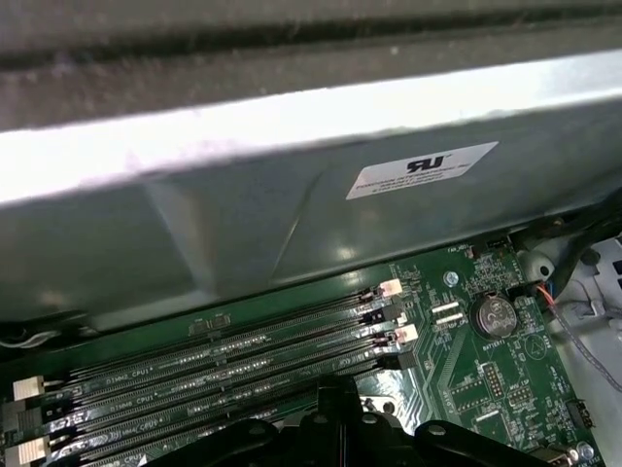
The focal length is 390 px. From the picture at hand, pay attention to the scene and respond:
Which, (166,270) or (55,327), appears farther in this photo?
(55,327)

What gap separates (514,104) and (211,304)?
0.149 meters

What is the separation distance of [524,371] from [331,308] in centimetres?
10.2

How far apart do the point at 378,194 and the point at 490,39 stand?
5.3cm

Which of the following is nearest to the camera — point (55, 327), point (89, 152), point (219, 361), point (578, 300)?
point (89, 152)

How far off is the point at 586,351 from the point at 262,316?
0.571 ft

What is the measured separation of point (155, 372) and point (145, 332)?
17 millimetres

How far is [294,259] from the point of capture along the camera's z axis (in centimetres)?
13.0

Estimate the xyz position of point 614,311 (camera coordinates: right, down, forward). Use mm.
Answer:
(175, 42, 219)

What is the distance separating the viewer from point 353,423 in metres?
0.102

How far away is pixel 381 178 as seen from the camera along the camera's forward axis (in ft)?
0.263

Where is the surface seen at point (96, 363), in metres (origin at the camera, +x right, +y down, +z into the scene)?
(-0.086, 0.050, 0.153)

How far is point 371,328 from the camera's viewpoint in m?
0.175

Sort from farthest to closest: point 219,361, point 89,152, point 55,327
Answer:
point 219,361
point 55,327
point 89,152

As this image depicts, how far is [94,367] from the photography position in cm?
15.2

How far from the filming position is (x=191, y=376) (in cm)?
15.8

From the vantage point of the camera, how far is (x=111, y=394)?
150 mm

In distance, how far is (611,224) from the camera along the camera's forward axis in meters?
0.222

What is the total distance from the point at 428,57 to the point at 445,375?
0.567 feet

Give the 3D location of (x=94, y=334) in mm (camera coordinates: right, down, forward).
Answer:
(-88, 39, 157)

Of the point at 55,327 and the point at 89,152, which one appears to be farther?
the point at 55,327

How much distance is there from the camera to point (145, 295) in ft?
0.417

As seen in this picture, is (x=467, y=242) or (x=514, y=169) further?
(x=467, y=242)
